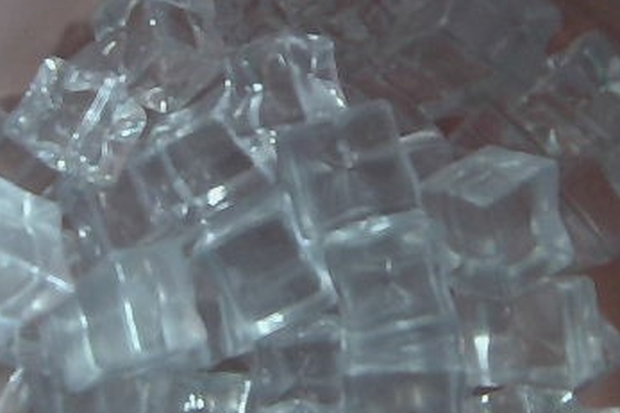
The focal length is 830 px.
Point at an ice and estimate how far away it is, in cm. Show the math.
Position in the image: (495, 199)
Endpoints: (479, 151), (526, 288)
Size in the image = sqrt((526 - 479)^2 + (288 - 151)^2) = 145 px
Actual size: about 3.0 cm
Distance from the camera = focal length * actual size / size in the image = 830 * 3.0 / 145 = 17.2 cm
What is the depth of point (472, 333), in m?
0.172
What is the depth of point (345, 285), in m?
0.168
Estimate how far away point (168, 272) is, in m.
0.168
